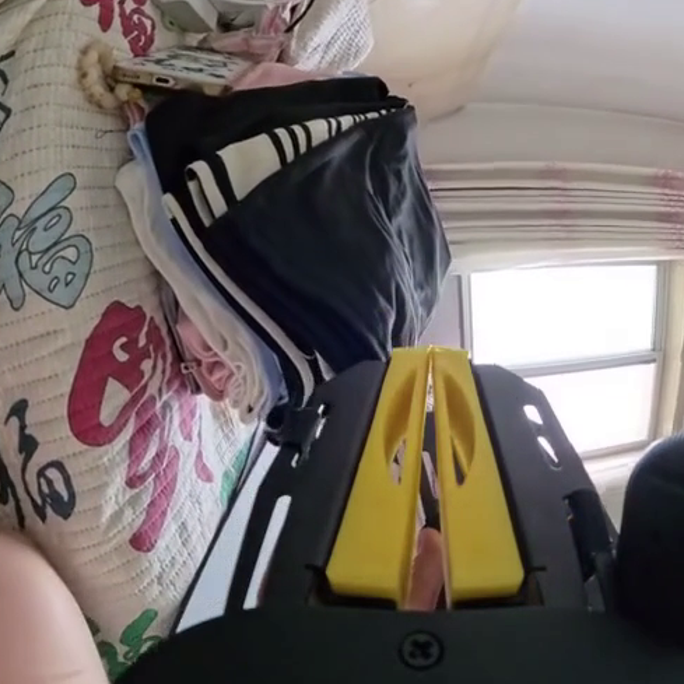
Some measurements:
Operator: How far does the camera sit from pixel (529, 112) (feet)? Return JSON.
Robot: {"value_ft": 8.0}
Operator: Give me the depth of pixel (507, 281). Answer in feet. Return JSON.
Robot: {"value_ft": 9.6}
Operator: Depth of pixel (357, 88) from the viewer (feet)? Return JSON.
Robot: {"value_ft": 1.9}
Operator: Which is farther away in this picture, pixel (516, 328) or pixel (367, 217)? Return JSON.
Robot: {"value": "pixel (516, 328)"}
